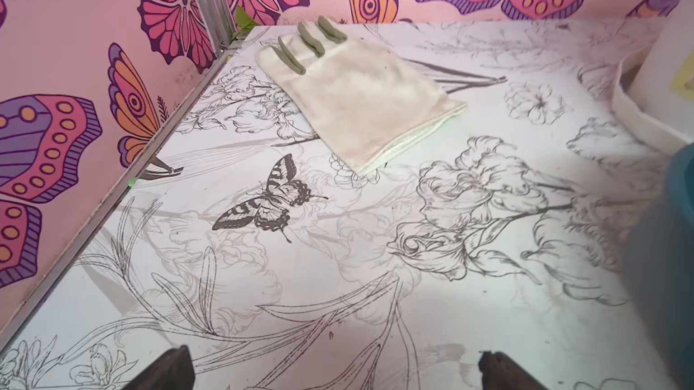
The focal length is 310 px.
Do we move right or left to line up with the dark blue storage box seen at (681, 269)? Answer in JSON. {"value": "right"}
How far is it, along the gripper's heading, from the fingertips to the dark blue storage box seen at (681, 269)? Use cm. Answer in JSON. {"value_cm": 5}
